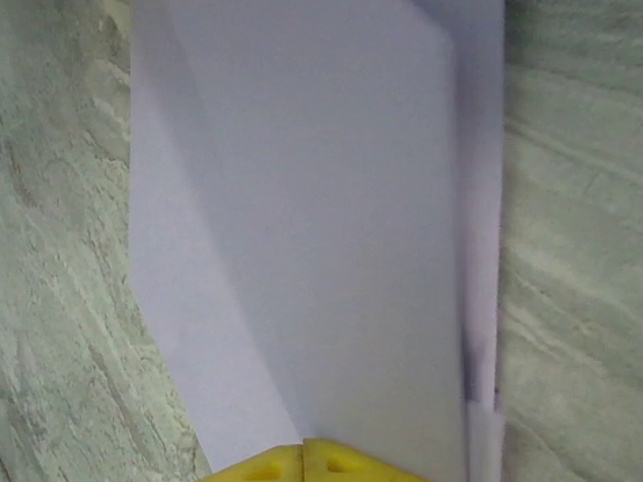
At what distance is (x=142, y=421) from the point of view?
14.0cm

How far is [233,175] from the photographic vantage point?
4.11 inches

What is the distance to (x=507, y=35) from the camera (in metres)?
0.069

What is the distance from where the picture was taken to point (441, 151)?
73 mm

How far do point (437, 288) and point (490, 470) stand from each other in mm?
26

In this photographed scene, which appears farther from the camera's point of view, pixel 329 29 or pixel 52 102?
pixel 52 102

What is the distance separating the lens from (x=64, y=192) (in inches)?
6.50

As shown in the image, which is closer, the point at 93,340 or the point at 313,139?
the point at 313,139

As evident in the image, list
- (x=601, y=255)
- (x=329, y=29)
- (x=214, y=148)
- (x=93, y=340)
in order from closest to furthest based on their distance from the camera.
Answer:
(x=601, y=255)
(x=329, y=29)
(x=214, y=148)
(x=93, y=340)

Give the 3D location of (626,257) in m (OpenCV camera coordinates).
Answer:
(0.034, 0.002, 0.061)

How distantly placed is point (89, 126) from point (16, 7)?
70mm

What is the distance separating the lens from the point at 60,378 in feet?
0.583

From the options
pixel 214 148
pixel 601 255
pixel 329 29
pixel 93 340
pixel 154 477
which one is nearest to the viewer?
pixel 601 255

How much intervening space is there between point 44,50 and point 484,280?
0.161 meters

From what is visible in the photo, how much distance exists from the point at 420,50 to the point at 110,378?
0.127 meters

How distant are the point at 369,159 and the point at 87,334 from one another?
12.0 cm

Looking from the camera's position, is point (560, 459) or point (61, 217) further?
point (61, 217)

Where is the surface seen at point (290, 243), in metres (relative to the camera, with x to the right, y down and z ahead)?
(-0.006, 0.001, 0.095)

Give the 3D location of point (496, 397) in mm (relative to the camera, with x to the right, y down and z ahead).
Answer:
(24, 21, 72)

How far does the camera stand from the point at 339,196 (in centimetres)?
8.6

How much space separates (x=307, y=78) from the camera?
0.088m

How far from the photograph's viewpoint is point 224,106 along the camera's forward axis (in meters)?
0.104

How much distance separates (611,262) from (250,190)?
0.062 meters
